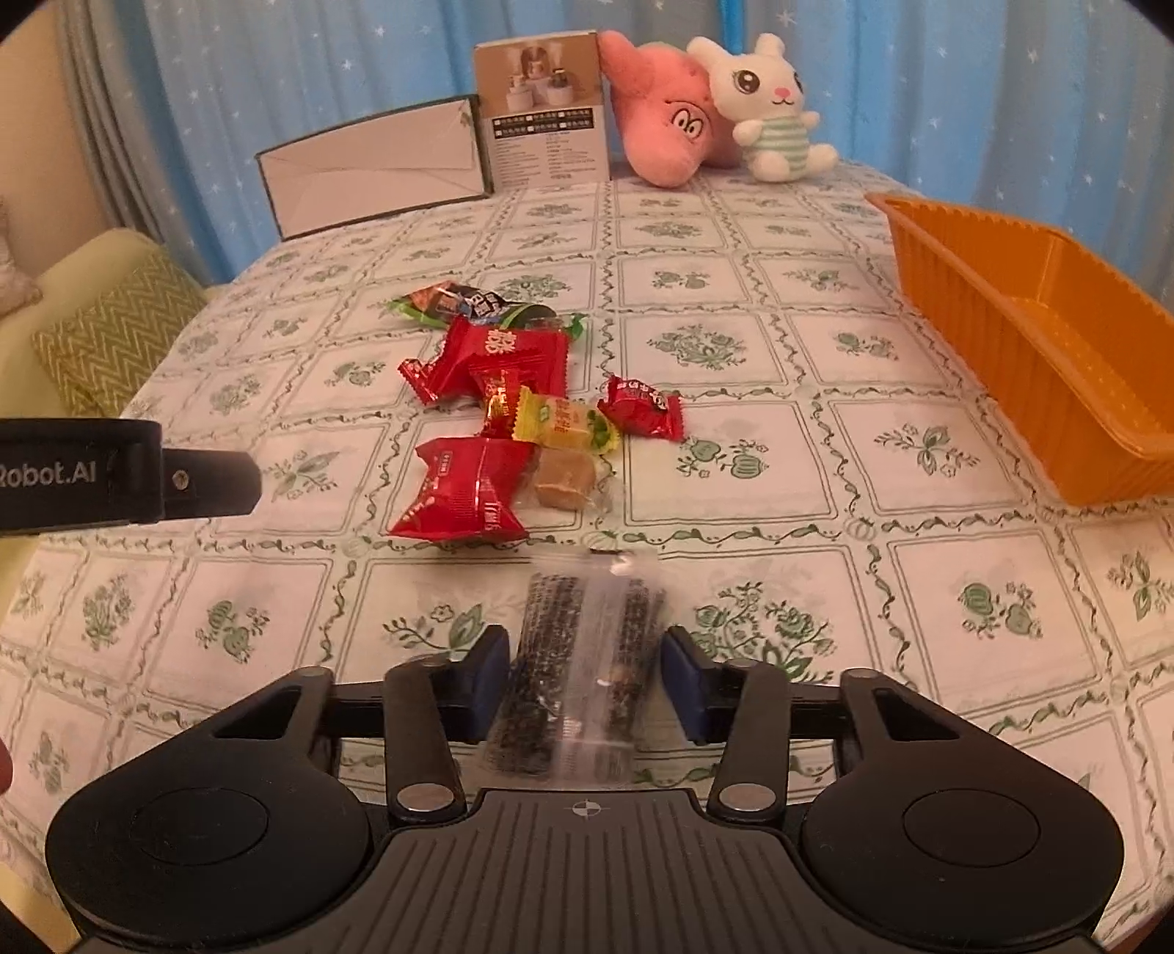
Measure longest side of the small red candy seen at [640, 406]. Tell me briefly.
Around 3.9 cm, longest side.
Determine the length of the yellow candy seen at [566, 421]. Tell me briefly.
That's around 4.5 cm.
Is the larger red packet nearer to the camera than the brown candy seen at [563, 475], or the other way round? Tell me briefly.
Looks like the brown candy.
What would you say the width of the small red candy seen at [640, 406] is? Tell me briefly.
That'd be about 2.3 cm.
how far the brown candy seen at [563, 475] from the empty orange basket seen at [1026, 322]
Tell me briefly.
Close to 22.0 cm.
